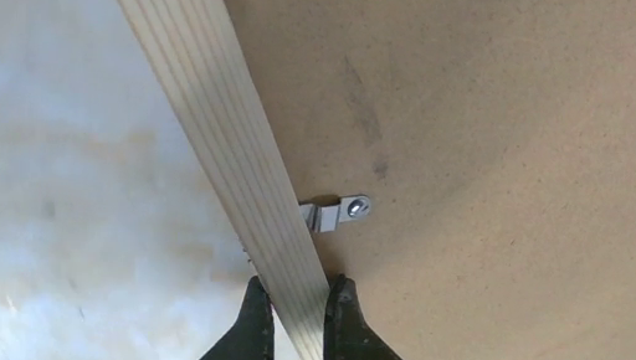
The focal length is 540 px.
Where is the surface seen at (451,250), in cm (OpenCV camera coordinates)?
(4.0, 2.1, 16.2)

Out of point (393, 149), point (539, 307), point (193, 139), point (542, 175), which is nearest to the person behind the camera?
point (193, 139)

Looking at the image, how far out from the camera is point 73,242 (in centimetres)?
12.2

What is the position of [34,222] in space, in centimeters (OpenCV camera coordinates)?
(-6.3, 0.9, 11.6)

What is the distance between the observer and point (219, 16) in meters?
0.094

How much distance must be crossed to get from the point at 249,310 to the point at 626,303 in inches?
7.20

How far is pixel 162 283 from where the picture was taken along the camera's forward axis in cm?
13.9

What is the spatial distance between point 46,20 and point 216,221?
5.9 cm

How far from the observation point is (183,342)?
0.155m

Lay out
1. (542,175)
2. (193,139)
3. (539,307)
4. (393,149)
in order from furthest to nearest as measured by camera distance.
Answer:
(539,307) → (542,175) → (393,149) → (193,139)

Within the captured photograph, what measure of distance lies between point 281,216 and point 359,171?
2.3cm

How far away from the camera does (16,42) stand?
0.308ft

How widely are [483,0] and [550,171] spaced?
0.061m

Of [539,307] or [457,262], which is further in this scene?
[539,307]

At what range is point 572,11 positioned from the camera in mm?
125

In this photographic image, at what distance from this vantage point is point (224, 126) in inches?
4.16

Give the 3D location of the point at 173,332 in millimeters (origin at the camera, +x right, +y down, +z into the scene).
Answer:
(-42, 44, 151)

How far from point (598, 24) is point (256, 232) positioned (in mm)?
93

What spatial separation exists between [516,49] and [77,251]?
0.368 feet

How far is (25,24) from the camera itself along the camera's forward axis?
92 mm

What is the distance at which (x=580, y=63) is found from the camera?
13.5 centimetres

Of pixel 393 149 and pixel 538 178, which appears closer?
pixel 393 149
